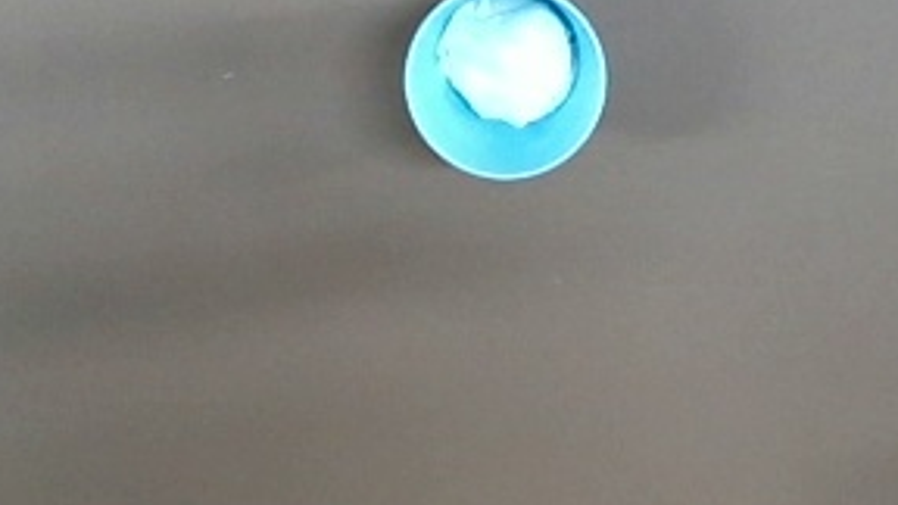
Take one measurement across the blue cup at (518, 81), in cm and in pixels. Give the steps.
Real size: about 8.5 cm
Opposite edges: (406, 81), (606, 81)
Size in the image = 606 - 406 = 200 px
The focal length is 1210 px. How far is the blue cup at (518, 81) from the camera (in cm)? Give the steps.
Distance from the camera = focal length * real size / size in the image = 1210 * 8.5 / 200 = 51.4 cm
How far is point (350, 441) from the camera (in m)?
0.587
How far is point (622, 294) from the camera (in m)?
0.562
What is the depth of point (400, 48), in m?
0.536
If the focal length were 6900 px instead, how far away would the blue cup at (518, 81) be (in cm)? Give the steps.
Distance from the camera = focal length * real size / size in the image = 6900 * 8.5 / 200 = 293.2 cm
